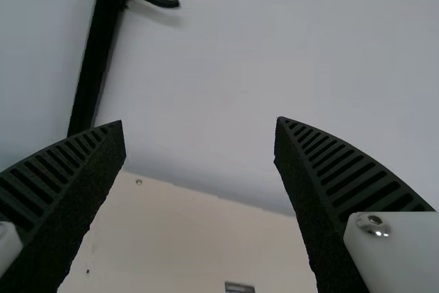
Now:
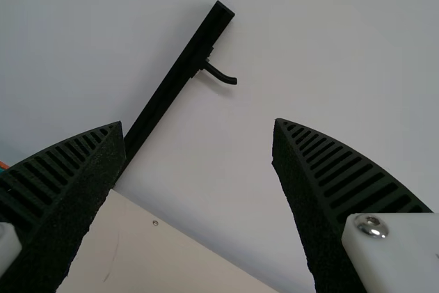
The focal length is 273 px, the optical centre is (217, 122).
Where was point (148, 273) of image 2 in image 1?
[139, 234]
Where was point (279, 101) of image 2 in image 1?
[235, 15]
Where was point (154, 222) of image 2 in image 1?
[137, 181]
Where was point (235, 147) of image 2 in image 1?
[201, 82]
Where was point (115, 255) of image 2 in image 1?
[99, 225]
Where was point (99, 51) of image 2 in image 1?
[2, 5]
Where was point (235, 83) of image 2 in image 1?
[177, 5]
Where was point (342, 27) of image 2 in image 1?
out of view
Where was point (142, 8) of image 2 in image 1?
out of view
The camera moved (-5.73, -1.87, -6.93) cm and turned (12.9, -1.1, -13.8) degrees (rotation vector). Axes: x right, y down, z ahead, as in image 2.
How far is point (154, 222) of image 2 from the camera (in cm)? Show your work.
Same point in image 1: (137, 181)
Lens distortion: small
Corrected for the turn = (137, 181) rotated by (-12.9, 1.1, 13.8) degrees = (117, 226)
Disparity in x = 117 − 154 = -37 px
Pixels from centre = 117 − 217 = -100 px
Depth = (focal length × move right − pixels from centre × move ahead) ÷ disparity = (273 × (-5.73) − (-100) × (-6.93)) ÷ (-37) = (-1564.29 − 693) ÷ (-37) = -2257.29 ÷ (-37) = 61.0 cm
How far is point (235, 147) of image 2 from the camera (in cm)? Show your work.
Same point in image 1: (201, 82)
Lens distortion: small
Corrected for the turn = (201, 82) rotated by (-12.9, 1.1, 13.8) degrees = (209, 141)
Disparity in x = 209 − 235 = -26 px
Pixels from centre = 209 − 217 = -8 px
Depth = (focal length × move right − pixels from centre × move ahead) ÷ disparity = (273 × (-5.73) − (-8) × (-6.93)) ÷ (-26) = (-1564.29 − 55.44) ÷ (-26) = -1619.73 ÷ (-26) = 62.3 cm
